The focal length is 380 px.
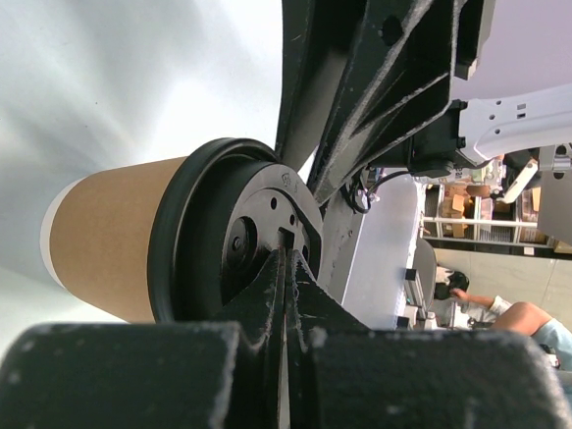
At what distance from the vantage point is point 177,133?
236mm

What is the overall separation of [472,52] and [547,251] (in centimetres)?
445.2

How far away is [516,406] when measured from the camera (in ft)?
0.10

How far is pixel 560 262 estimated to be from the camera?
375.4 centimetres

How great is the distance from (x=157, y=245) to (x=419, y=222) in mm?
1035

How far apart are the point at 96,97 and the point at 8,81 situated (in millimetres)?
39

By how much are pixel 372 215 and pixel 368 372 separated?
1.997 ft

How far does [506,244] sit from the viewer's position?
3.93 metres

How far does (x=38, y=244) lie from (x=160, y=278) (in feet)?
0.28

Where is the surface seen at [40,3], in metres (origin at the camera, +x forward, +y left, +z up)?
(0.162, 0.105, 0.090)

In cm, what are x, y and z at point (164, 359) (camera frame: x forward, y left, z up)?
(3.3, 1.1, -1.3)

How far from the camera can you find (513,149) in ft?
1.42

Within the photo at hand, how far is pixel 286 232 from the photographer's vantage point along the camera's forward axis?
0.16m

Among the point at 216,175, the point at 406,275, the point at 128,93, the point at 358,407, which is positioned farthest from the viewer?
the point at 406,275

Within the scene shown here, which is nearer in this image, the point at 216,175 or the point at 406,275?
the point at 216,175

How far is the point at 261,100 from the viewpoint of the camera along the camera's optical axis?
319mm

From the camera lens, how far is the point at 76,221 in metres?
0.15

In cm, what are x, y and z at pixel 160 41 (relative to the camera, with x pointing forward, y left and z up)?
(22.1, 7.3, 10.0)

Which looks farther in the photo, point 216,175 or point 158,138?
point 158,138

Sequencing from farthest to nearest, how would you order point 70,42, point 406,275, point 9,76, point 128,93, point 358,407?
point 406,275 → point 128,93 → point 70,42 → point 9,76 → point 358,407

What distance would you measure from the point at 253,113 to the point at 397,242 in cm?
59.6

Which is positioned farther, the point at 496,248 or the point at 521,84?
the point at 496,248

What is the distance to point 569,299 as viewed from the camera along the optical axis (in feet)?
12.26
